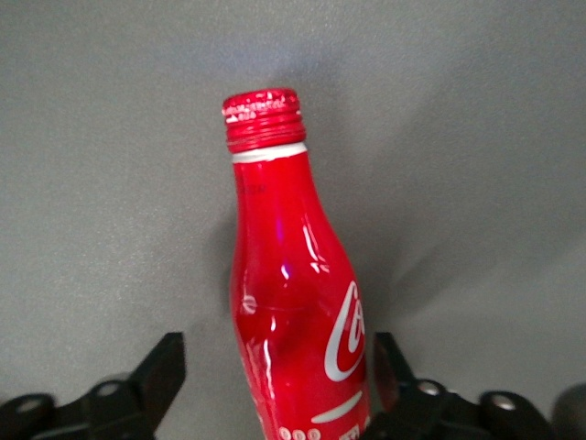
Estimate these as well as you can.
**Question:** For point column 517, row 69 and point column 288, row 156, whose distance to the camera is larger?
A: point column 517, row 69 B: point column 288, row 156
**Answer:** A

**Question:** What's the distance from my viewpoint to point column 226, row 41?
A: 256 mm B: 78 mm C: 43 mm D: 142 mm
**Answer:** D

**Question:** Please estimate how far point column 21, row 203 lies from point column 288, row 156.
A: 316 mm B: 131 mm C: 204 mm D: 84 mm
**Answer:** B

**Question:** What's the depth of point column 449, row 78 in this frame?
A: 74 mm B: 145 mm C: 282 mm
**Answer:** B

